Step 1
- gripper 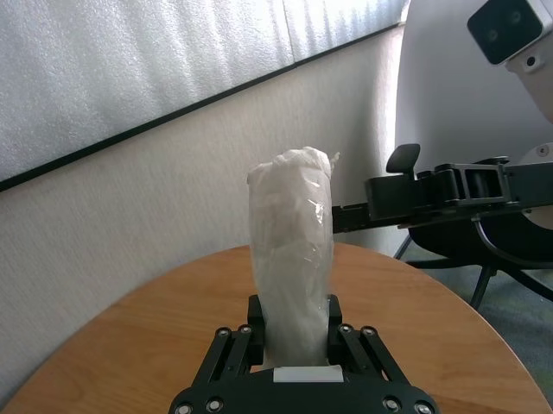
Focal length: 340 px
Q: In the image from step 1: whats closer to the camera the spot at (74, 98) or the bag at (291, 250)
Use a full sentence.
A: Checking the spot at (74, 98) against the bag at (291, 250), the one with less depth is the bag at (291, 250).
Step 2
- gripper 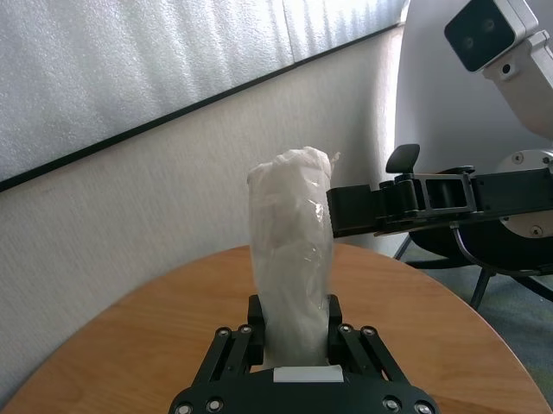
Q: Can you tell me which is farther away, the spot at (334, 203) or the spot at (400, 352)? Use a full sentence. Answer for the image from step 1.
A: Out of the spot at (334, 203) and the spot at (400, 352), the one further from the camera is the spot at (334, 203).
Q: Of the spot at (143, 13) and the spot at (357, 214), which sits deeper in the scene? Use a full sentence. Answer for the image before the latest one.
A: Between the spot at (143, 13) and the spot at (357, 214), the object deeper in the scene is the spot at (143, 13).
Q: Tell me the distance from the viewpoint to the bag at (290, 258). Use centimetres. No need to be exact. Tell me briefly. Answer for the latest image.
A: The depth of the bag at (290, 258) is 15 centimeters.
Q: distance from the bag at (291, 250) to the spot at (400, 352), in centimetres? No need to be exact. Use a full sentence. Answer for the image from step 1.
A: The distance separating the bag at (291, 250) and the spot at (400, 352) is roughly 28 centimeters.
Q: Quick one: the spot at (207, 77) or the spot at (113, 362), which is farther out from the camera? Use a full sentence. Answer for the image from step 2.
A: Seen from the camera, of the spot at (113, 362) and the spot at (207, 77) the further one is the spot at (207, 77).
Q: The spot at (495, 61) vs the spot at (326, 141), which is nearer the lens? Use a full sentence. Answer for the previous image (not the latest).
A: Of the spot at (326, 141) and the spot at (495, 61), the one nearer the lens is the spot at (495, 61).
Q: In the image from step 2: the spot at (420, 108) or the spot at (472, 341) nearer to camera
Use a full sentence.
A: In the depth comparison of the spot at (420, 108) and the spot at (472, 341), the closer one is the spot at (472, 341).
